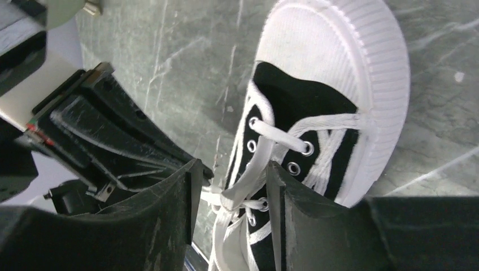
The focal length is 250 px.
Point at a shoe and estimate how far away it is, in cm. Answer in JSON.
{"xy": [333, 62], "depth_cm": 12.2}
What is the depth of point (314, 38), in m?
0.13
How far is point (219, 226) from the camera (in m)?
0.17
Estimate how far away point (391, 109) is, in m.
0.12
